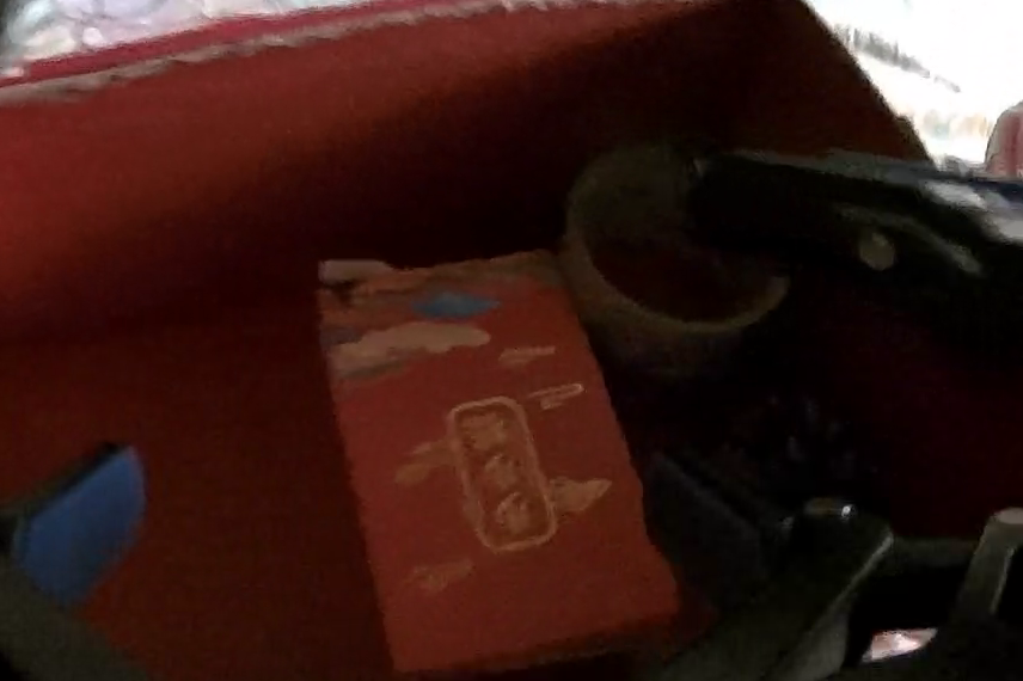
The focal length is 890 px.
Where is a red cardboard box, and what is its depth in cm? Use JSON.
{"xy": [79, 251], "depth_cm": 28.0}
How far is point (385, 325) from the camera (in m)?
0.277
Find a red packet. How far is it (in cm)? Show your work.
Position in the image: (497, 489)
Opposite edges: (357, 492), (620, 432)
Size in pixels = √((620 − 357)² + (492 − 432)²) = 270 px
Physical size ≈ 7.9 cm
Distance from the camera = focal length × physical size / size in pixels = 890 × 7.9 / 270 = 26.0 cm
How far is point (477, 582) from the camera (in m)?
0.225
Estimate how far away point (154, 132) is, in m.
0.248
